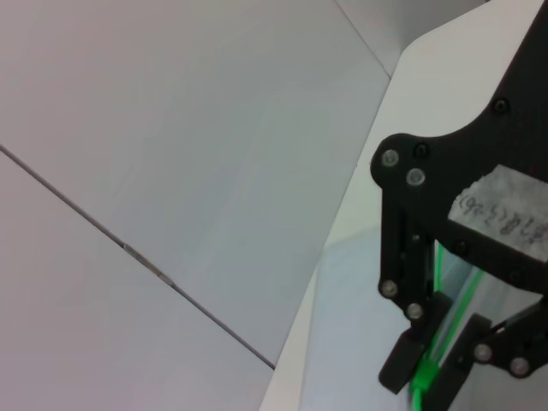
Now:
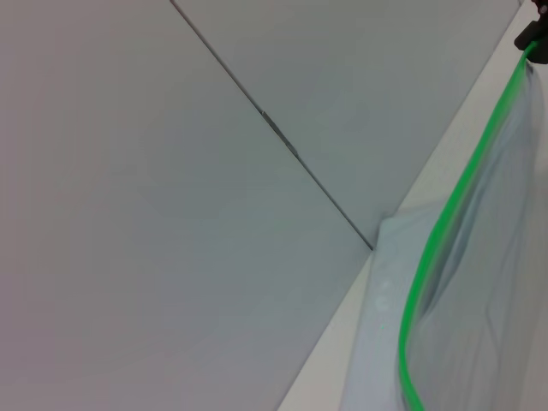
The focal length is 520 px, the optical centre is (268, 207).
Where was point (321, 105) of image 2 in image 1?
[194, 222]
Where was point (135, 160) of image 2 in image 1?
out of view
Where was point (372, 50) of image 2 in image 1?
[244, 152]
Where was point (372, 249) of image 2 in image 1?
[274, 367]
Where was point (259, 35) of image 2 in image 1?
[110, 160]
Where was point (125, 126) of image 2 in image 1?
out of view
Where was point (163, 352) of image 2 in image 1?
out of view
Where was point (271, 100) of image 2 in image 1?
[134, 229]
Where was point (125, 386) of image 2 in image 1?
out of view
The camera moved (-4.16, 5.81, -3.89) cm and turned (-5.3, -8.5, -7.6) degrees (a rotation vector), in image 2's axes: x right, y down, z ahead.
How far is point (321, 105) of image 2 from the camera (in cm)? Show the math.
Match in image 1: (194, 222)
Lens distortion: small
Corrected for the turn = (194, 222) rotated by (5.3, 8.5, 7.6) degrees = (273, 169)
Shift in y = 169 - 105 = 64 px
Pixels from centre = 169 - 207 = -38 px
Depth = (focal length * move down - pixels from centre * move ahead) / shift = (520 * 5.81 - (-38) * (-3.89)) / 64 = (3021.2 - 147.82) / 64 = 2873.38 / 64 = 44.9 cm
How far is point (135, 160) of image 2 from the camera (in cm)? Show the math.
Match in image 1: out of view, so can't triangulate
Depth by eye ≈ 35.7 cm
